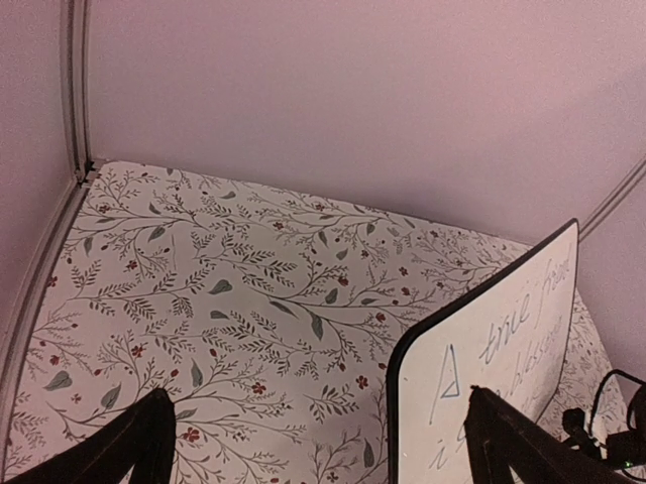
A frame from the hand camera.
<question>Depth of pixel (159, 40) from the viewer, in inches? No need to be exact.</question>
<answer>Pixel (159, 40) sits about 15 inches away.</answer>
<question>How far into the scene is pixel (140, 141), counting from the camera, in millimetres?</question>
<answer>Approximately 479 millimetres.</answer>
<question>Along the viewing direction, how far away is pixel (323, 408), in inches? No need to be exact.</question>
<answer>Looks like 14 inches.</answer>
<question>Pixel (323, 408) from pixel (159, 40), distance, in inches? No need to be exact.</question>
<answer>Estimated: 20 inches.</answer>
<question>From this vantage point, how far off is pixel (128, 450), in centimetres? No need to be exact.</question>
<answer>Approximately 6 centimetres.</answer>
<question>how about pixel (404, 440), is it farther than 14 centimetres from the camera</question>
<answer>yes</answer>
